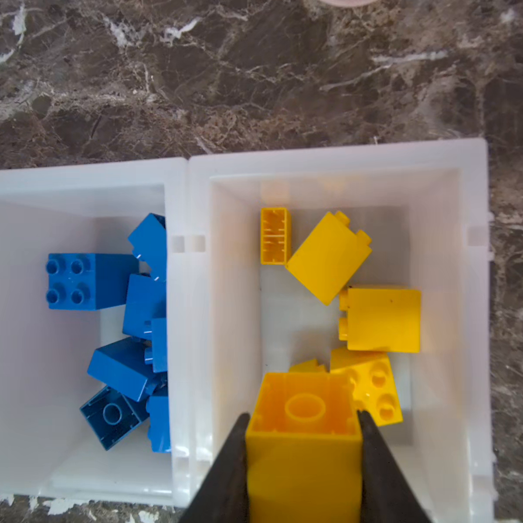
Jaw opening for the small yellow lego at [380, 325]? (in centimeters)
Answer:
4.1 cm.
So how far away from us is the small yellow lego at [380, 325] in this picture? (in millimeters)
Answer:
159 mm.
